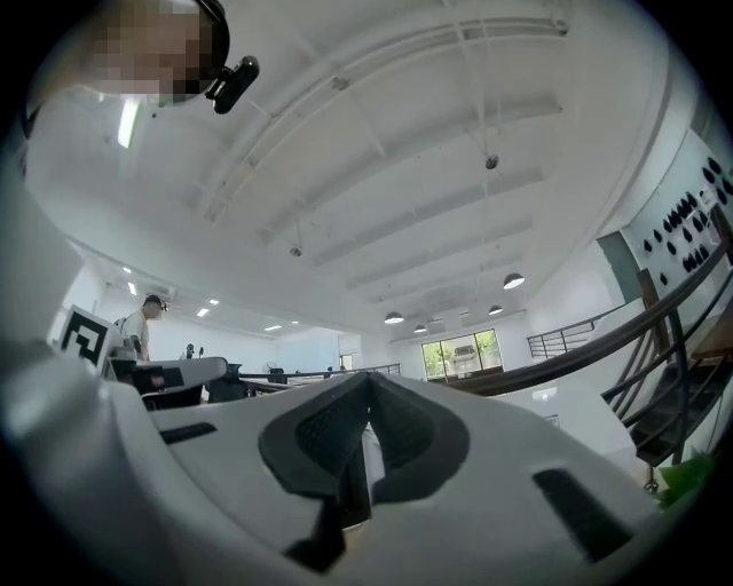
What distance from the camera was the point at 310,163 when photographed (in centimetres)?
206.1

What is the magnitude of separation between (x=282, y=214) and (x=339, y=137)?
1.652 metres

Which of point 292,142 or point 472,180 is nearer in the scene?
point 292,142

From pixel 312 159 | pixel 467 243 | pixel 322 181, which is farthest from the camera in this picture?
pixel 467 243

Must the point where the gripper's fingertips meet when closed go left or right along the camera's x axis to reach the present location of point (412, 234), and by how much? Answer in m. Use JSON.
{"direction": "right", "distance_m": 1.021}

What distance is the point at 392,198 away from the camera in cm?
284.6

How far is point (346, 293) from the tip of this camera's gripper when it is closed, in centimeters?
543.6

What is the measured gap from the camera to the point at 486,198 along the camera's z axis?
107.75 inches

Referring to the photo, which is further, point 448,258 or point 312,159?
point 448,258

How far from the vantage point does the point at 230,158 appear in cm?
152.2

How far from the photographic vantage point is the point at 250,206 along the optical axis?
245.7 centimetres

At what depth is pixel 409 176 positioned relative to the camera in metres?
2.443

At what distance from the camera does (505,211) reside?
116.12 inches

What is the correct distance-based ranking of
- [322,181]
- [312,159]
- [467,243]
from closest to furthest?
[312,159] → [322,181] → [467,243]

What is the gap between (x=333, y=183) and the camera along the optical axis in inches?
96.04

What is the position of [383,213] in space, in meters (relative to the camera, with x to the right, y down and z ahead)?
(0.307, -1.444, 3.152)

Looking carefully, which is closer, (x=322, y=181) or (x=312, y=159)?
(x=312, y=159)

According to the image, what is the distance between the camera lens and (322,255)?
4.177 metres

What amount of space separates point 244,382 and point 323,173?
277.5cm

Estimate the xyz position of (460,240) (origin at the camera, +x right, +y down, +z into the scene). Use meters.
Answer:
(2.303, -1.171, 3.859)

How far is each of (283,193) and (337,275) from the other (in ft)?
9.266

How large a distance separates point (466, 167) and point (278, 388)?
3685mm

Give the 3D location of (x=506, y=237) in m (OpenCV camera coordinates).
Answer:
(3.527, -1.291, 3.574)

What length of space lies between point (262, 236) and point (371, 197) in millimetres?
2300

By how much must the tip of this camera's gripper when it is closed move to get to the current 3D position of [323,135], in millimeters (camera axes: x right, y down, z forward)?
(-546, -1999, 1629)

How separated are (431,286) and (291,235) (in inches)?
169.86
